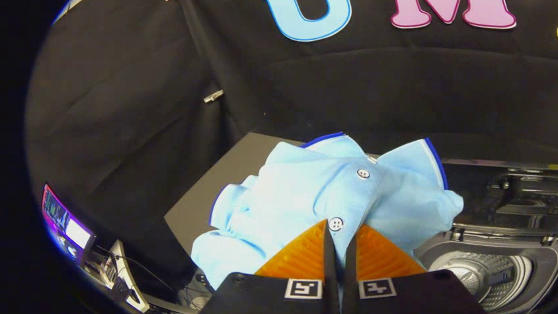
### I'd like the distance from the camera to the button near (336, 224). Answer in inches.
4.9 in.

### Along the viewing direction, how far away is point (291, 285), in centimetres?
7.2 cm.

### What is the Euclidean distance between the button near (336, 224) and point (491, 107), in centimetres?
71.2 cm.

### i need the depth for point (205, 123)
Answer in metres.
1.094 m.

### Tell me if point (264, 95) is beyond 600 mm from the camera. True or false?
True.

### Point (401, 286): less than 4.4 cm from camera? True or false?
False.

